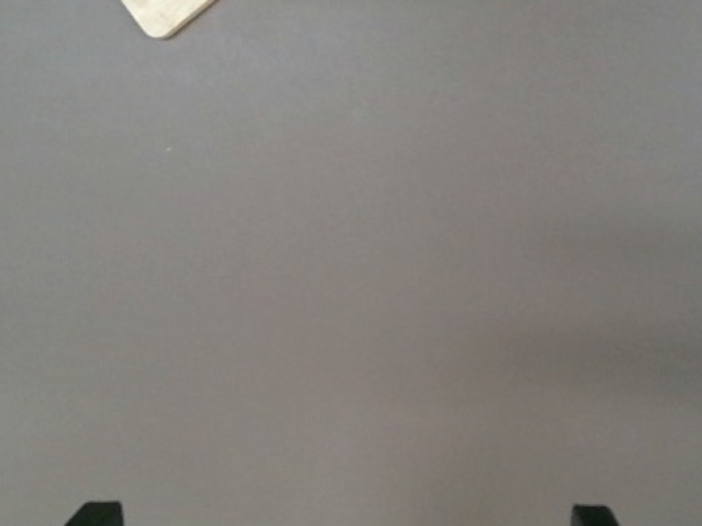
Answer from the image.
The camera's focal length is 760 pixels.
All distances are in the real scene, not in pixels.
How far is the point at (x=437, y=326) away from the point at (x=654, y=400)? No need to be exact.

Somewhere around 8 in.

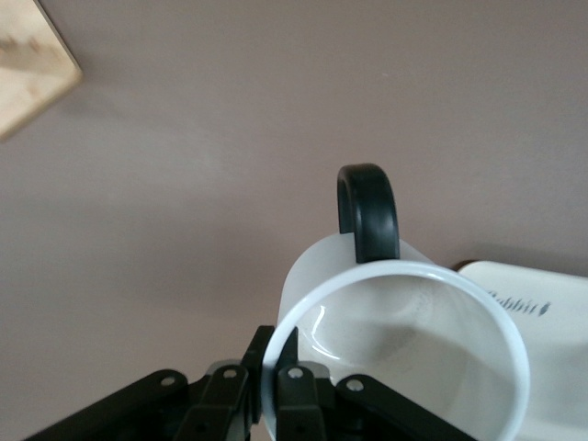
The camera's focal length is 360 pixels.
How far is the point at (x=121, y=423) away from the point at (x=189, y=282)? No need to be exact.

Somewhere around 15 in.

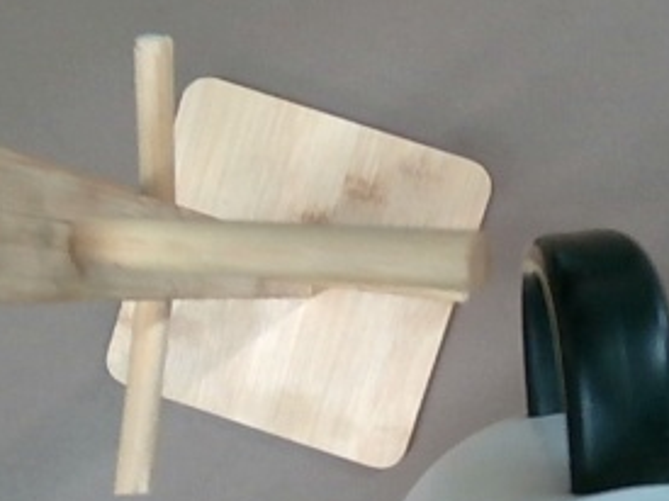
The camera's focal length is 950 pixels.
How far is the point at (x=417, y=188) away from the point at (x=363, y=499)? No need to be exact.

Somewhere around 6 in.

